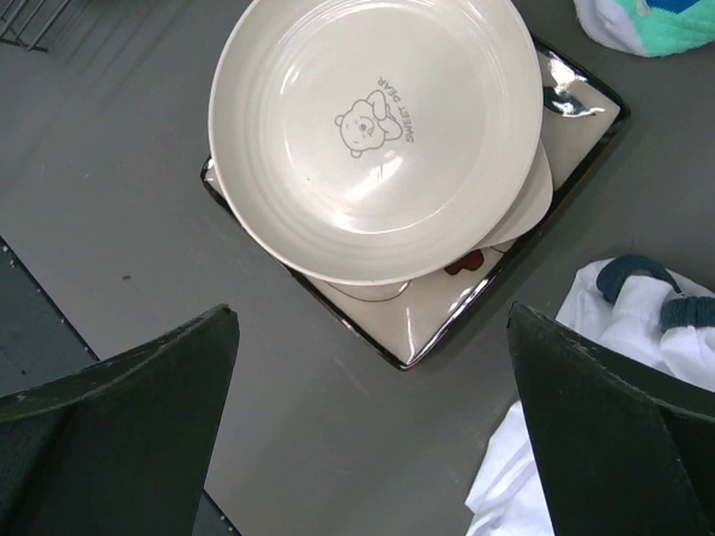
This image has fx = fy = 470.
Would swinging the camera left bring the white cloth located at (713, 359) closer to the middle of the image?
No.
Pulling the teal sock located at (641, 7) toward the side edge of the photo it's closest to: left or right?
Right.
Someone who gets it right says the teal sock located at (641, 7) is on which side of the gripper in the camera view, left or right?
Right.
